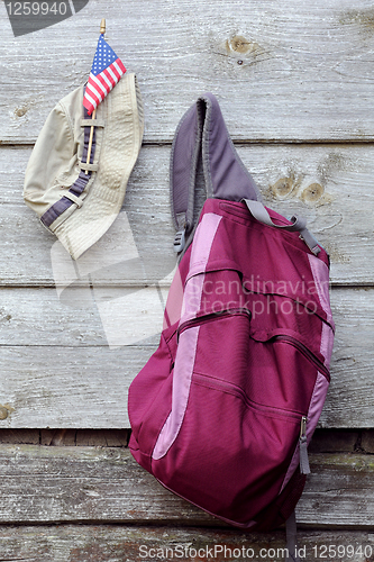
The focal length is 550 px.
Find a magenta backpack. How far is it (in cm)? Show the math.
Position in the image: (233, 343)
Edges: (209, 93), (236, 525)
Span in pixels = √((236 − 209)² + (525 − 93)²) = 433 px
Physical span ≈ 55.8 cm
Depth = focal length × physical span / span in pixels = 550 × 55.8 / 433 = 70.9 cm
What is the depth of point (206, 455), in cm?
66.8
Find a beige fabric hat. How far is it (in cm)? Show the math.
Position in the image: (69, 165)
Edges: (57, 235), (127, 73)
Span in pixels = √((127 − 57)² + (235 − 73)²) = 176 px
Physical span ≈ 25.7 cm
Depth = focal length × physical span / span in pixels = 550 × 25.7 / 176 = 80.3 cm
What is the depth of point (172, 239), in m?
0.823
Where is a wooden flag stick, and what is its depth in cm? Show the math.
Position in the image: (94, 111)
Edges: (87, 174), (103, 18)
Span in pixels = √((103 − 87)² + (174 − 18)²) = 157 px
Physical span ≈ 23.0 cm
Depth = focal length × physical span / span in pixels = 550 × 23.0 / 157 = 80.6 cm
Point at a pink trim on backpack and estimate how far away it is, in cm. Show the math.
Position in the image: (188, 336)
Edges: (161, 458), (210, 212)
Span in pixels = √((210 − 161)² + (458 − 212)²) = 251 px
Physical span ≈ 31.7 cm
Depth = focal length × physical span / span in pixels = 550 × 31.7 / 251 = 69.5 cm
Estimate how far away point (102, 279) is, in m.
0.825
